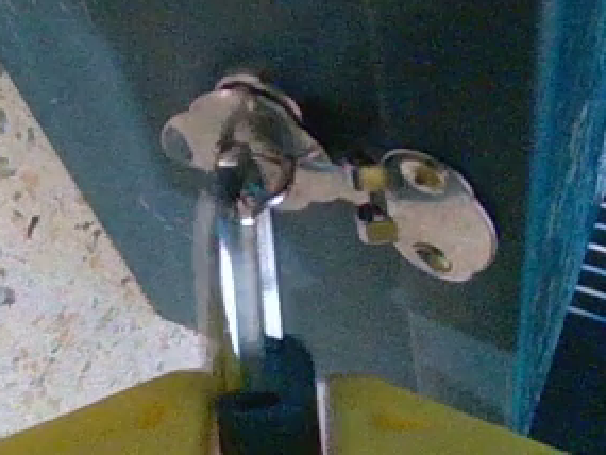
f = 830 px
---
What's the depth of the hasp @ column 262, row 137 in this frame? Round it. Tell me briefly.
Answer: 4 inches from the camera.
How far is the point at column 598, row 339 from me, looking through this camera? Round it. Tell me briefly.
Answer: Depth: 27 inches.
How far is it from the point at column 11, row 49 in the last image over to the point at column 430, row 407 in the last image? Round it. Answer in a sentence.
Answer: I get 3 inches.
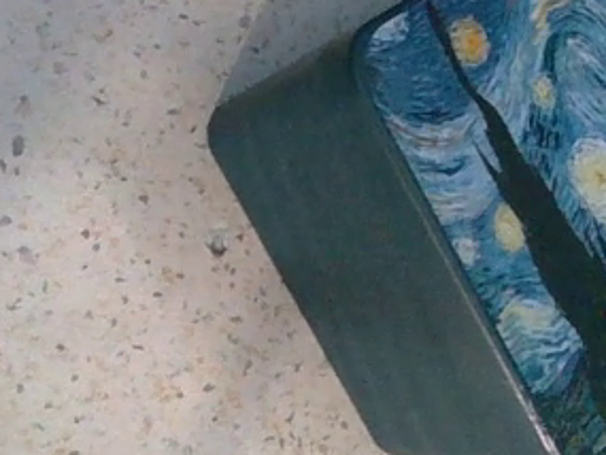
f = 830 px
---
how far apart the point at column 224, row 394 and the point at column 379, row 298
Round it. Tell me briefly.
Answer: Roughly 2 inches.
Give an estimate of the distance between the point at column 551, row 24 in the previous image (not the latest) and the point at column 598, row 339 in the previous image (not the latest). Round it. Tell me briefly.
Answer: Somewhere around 26 inches.
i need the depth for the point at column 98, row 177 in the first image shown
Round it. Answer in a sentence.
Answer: The point at column 98, row 177 in the first image shown sits about 5 inches away.
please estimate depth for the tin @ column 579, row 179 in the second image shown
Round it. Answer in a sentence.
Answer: I'd say 9 inches.
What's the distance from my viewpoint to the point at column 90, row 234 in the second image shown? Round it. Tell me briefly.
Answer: Looks like 9 inches.
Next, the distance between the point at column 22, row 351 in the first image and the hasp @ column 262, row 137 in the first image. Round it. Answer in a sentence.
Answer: It's about 3 inches.
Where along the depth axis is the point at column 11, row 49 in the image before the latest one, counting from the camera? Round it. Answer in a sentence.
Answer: I'd estimate 4 inches.
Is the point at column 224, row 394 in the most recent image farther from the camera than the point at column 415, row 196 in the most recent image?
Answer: yes
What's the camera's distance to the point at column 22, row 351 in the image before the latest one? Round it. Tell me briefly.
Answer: 5 inches, roughly.
